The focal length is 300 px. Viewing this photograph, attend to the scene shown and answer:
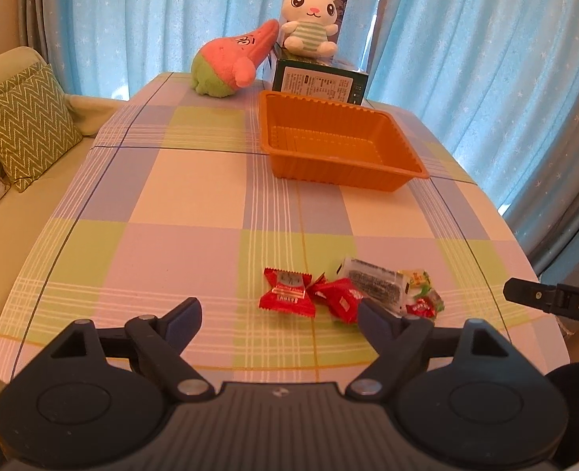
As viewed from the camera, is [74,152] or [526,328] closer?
[526,328]

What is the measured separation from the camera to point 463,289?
362 mm

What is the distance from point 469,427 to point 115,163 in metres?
0.50

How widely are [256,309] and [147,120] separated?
437 millimetres

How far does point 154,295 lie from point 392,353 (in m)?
0.26

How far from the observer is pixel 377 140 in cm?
56.6

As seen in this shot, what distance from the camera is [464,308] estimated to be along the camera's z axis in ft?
1.11

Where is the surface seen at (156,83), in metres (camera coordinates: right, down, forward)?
(-0.341, -0.391, 0.636)

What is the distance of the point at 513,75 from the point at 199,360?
118.7 cm

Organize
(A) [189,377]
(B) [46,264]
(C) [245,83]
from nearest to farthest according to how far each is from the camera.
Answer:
(A) [189,377] < (B) [46,264] < (C) [245,83]

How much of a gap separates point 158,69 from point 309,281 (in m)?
1.03

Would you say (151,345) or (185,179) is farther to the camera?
(185,179)

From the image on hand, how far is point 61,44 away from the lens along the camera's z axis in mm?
799

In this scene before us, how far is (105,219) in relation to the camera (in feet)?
1.06

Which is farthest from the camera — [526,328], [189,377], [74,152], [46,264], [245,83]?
[74,152]

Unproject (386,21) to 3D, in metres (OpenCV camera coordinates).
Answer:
(0.287, -0.619, 0.661)

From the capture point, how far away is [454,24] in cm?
63.1

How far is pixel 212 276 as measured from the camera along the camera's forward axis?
0.31m

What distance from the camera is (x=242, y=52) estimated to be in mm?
575

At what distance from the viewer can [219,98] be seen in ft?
2.01

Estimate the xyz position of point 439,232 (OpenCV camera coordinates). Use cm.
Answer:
(24.4, -0.5, 43.8)

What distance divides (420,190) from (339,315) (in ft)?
1.14

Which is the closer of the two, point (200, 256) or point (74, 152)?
point (200, 256)
